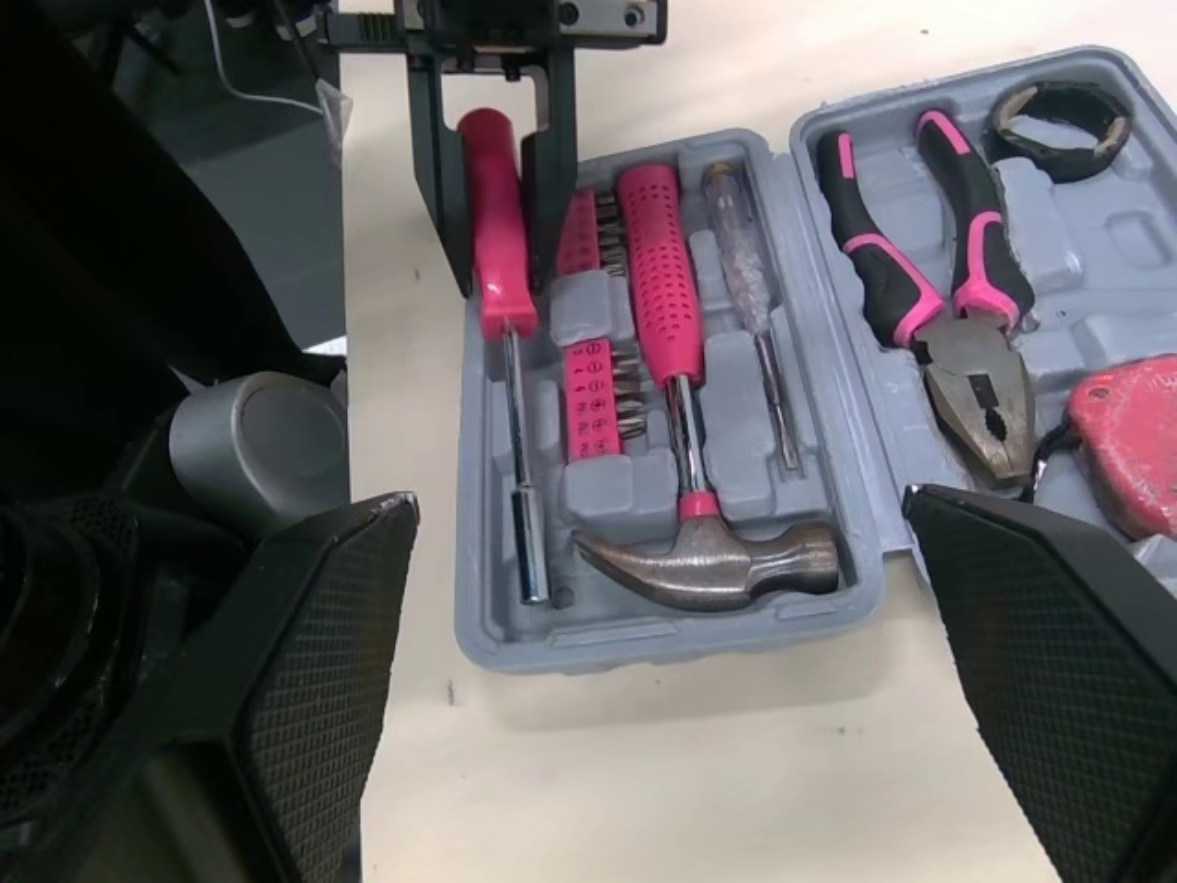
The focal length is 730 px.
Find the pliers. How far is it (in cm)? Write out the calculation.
Pixel: (975, 378)
Edges: (872, 327), (1023, 274)
Span in the image = √((1023 − 872)² + (327 − 274)²) = 160 px
True span ≈ 4.8 cm
Depth = focal length × true span / span in the image = 730 × 4.8 / 160 = 21.9 cm
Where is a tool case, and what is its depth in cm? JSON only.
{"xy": [1093, 240], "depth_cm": 22.9}
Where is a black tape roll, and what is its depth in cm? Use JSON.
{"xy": [1080, 105], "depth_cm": 25.5}
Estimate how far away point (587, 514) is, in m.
0.215
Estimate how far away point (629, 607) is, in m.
0.205
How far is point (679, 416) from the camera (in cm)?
22.5
